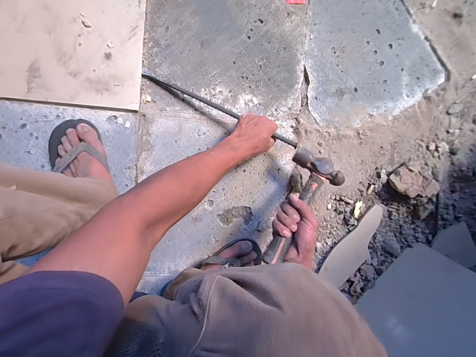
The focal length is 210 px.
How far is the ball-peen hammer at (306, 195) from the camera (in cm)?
43.1
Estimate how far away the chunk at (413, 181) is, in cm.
55.7
